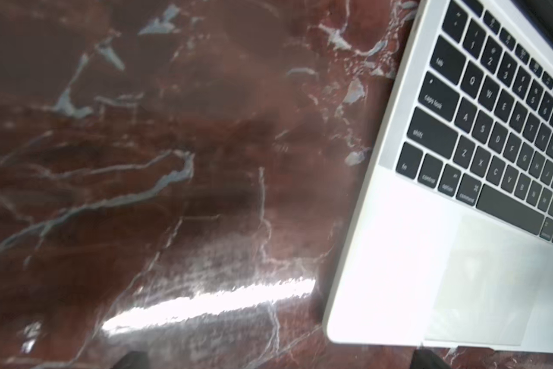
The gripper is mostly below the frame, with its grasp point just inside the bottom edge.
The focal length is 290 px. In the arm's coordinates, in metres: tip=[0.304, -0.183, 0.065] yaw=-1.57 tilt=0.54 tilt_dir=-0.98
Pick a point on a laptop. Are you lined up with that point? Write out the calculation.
Laptop: at (544, 59)
Where the gripper would land: (233, 293)
Offset right in the picture ≈ 0.218 m
Offset up in the picture ≈ 0.117 m
Picture right, in the arm's axes = (cos(yaw), sin(yaw)) = (cos(-1.57), sin(-1.57)) = (0.001, -1.000)
Picture up, in the arm's axes = (-sin(yaw), cos(yaw)) = (1.000, 0.001)
Move = offset right × picture right + offset up × picture up = 0.218 × (0.001, -1.000) + 0.117 × (1.000, 0.001) = (0.117, -0.218) m
Goal = tip + move = (0.304, -0.183) + (0.117, -0.218) = (0.421, -0.401) m
Length of the move = √(0.117² + (-0.218)²) = 0.247 m
Lined up (within 0.02 m)? 0.247 ≥ 0.02, so no
